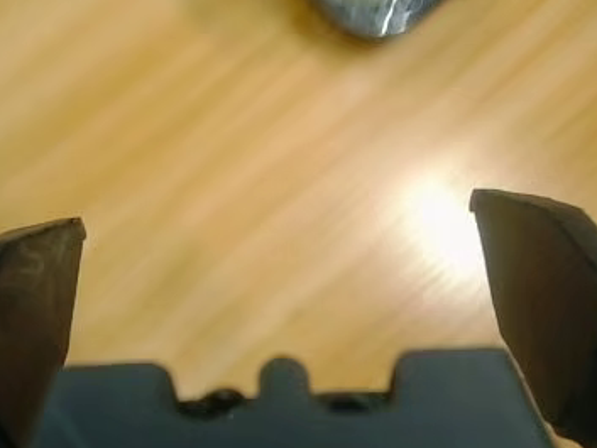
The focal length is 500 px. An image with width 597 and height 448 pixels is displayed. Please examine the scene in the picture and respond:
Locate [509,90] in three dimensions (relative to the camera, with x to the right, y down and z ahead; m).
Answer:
(0.107, -0.068, 0.266)

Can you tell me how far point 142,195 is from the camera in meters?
0.238

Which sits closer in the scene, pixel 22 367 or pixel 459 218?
pixel 22 367

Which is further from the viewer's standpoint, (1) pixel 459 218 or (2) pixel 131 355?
(1) pixel 459 218

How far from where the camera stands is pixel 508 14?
0.893 ft

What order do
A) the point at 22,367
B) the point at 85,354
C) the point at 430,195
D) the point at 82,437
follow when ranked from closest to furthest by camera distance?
the point at 82,437 → the point at 22,367 → the point at 85,354 → the point at 430,195

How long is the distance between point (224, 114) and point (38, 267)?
166 millimetres

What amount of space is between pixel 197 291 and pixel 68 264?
12.9 cm

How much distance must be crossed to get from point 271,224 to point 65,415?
0.639ft

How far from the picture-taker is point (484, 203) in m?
0.119

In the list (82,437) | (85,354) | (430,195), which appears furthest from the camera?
(430,195)

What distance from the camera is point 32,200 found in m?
0.233

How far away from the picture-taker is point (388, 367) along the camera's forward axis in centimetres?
24.0

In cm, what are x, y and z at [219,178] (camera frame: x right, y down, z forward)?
(-3.9, -2.2, 24.4)

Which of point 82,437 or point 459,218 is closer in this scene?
point 82,437

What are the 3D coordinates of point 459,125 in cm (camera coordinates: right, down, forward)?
(8.1, -4.9, 26.1)

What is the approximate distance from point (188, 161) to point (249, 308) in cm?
7.7

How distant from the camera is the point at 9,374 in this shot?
0.082 metres

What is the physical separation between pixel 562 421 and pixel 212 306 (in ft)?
0.562

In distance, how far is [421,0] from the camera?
0.791 ft

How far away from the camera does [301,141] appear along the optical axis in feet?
0.823

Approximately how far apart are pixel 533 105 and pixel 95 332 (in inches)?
9.61

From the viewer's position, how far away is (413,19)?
241 millimetres
